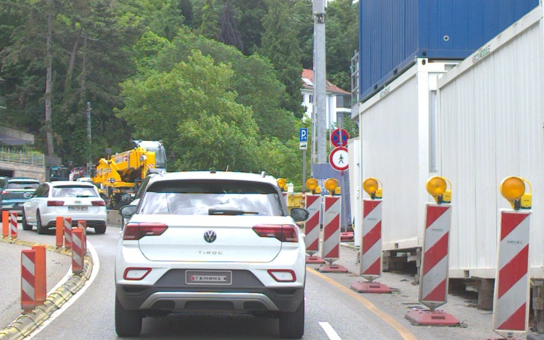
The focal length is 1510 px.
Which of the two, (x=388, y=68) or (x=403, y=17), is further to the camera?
(x=388, y=68)

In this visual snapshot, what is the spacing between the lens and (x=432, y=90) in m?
22.4

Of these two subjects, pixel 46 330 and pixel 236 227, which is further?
pixel 46 330

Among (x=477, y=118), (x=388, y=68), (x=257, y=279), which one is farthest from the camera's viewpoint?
(x=388, y=68)

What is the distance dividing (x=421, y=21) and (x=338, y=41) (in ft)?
92.8

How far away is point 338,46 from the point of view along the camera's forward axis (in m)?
51.8

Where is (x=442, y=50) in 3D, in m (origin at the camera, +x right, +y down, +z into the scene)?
(2.55, -1.76, 22.59)

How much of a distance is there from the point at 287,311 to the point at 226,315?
537 mm

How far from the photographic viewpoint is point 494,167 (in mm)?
18008

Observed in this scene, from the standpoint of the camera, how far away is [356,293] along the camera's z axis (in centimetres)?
2017

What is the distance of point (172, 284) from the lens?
13.1m

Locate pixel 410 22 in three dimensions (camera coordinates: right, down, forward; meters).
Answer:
(2.25, -2.39, 24.65)

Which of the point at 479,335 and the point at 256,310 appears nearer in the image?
the point at 256,310

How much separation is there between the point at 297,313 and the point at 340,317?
3.73 meters

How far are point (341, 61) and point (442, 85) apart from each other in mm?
29324

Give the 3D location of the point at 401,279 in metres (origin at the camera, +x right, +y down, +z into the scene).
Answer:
(2.01, 1.69, 23.49)

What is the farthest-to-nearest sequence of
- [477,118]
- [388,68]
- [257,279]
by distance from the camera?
1. [388,68]
2. [477,118]
3. [257,279]

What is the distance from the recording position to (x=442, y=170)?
2244 cm

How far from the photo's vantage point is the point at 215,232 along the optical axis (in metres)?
13.1

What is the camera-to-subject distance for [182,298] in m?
13.0

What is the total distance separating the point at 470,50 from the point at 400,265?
14.2 ft

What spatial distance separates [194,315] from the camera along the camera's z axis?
1313 centimetres

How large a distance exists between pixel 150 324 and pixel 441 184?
951 cm
